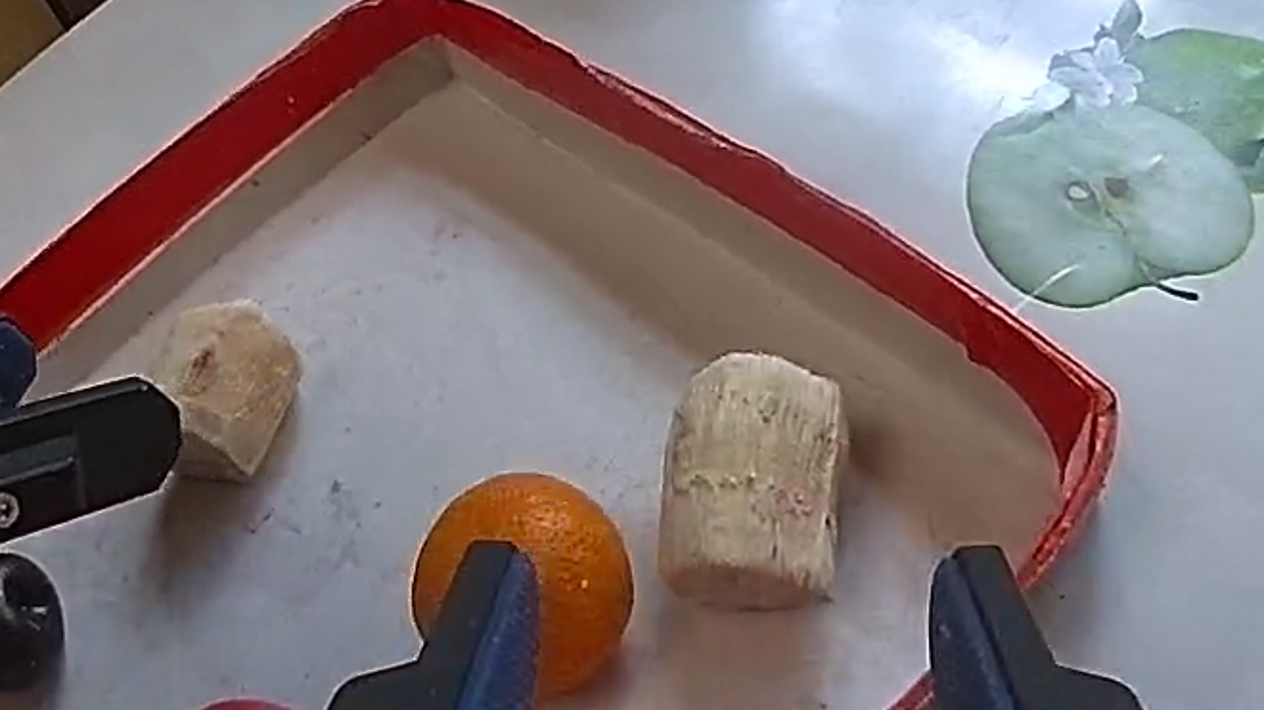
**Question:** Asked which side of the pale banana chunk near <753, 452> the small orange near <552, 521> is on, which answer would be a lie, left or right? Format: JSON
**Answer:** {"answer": "right"}

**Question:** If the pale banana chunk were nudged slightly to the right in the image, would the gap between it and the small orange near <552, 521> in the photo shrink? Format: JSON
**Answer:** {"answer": "no"}

